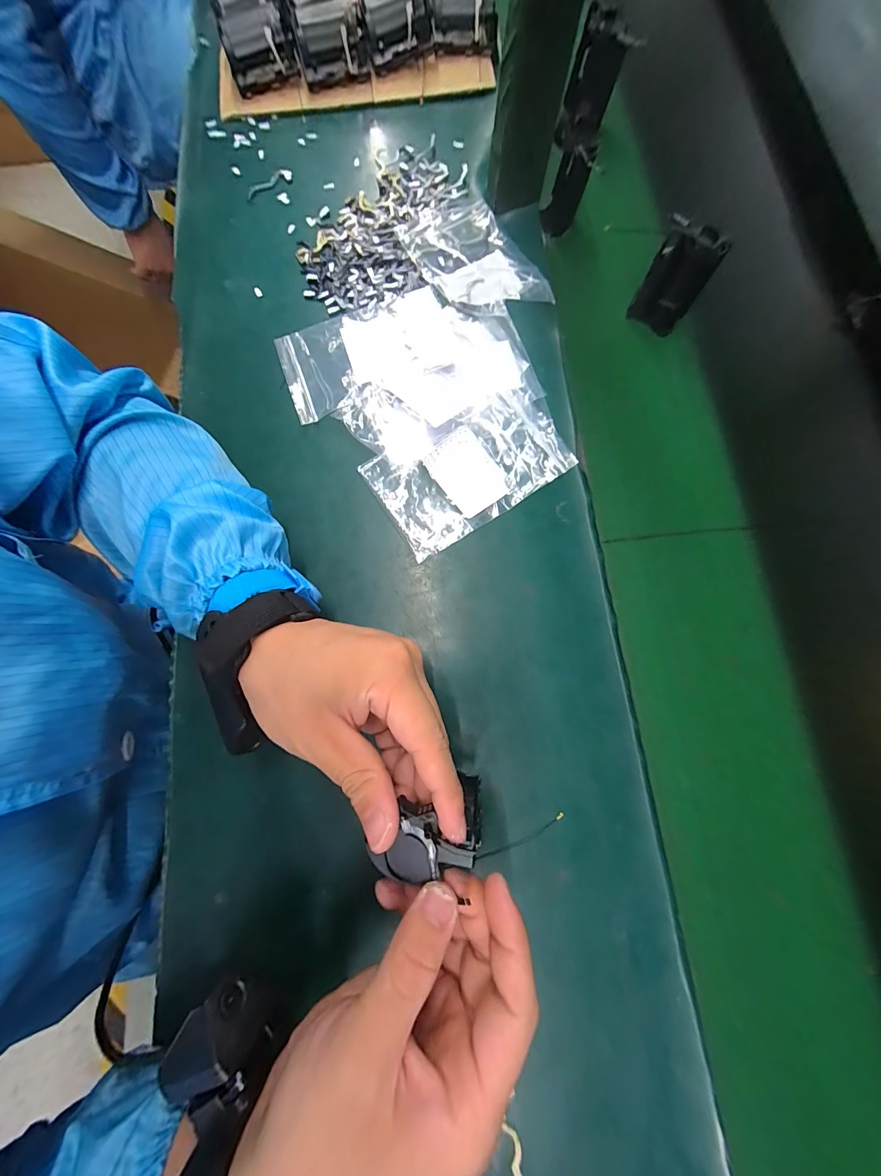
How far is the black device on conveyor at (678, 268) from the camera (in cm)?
33.7
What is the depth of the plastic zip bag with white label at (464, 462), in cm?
31.5
